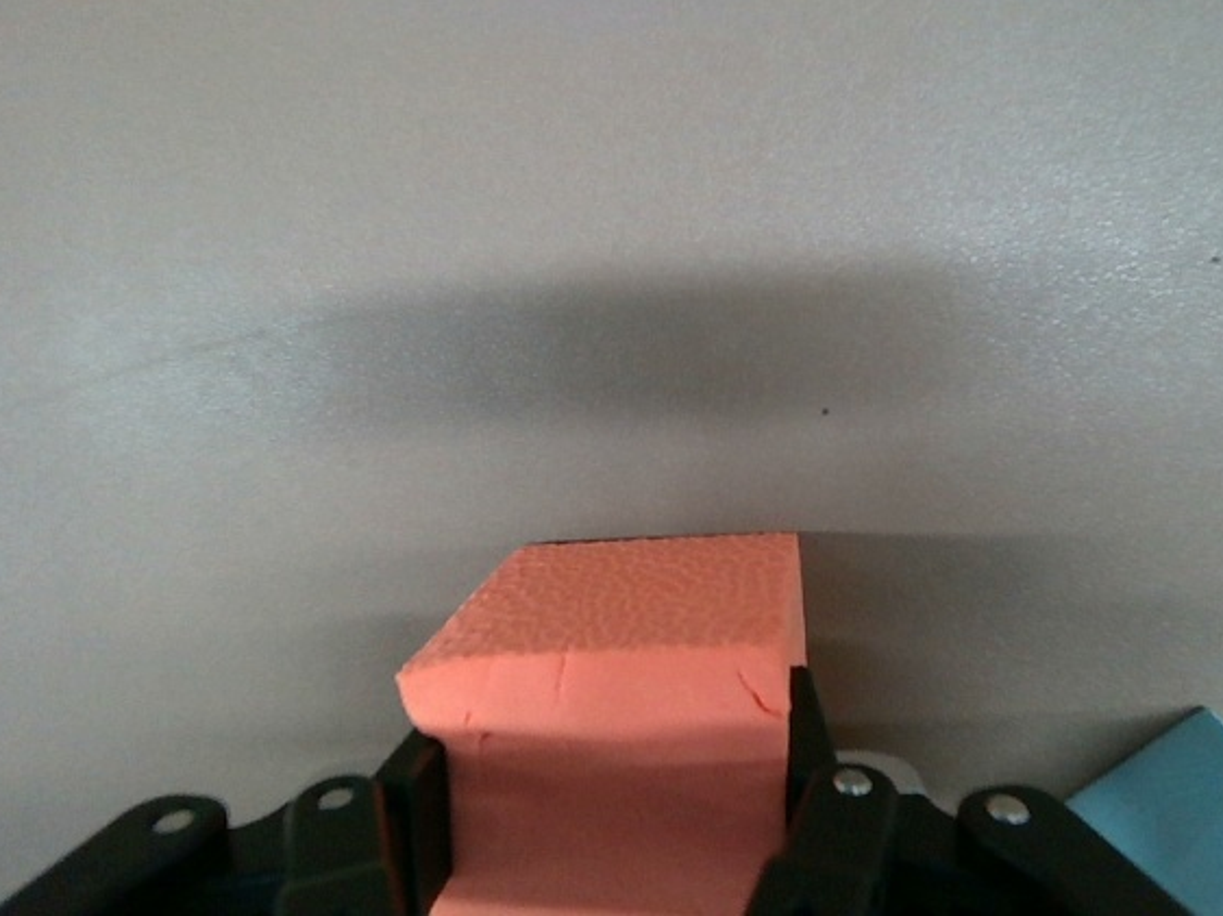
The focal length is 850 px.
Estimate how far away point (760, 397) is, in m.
0.167
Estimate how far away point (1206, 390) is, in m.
0.149
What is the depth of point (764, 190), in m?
0.162
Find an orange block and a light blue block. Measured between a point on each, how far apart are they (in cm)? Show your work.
Orange block: pixel (601, 692), depth ≈ 11.7 cm
Light blue block: pixel (1191, 808), depth ≈ 13.9 cm
Difference in the image plane ≈ 10.0 cm
Depth difference = 13.9 - 11.7 = 2.2 cm
Distance = √(difference in the image plane² + depth difference²) = √(10.0² + 2.2²) = 10.2 cm
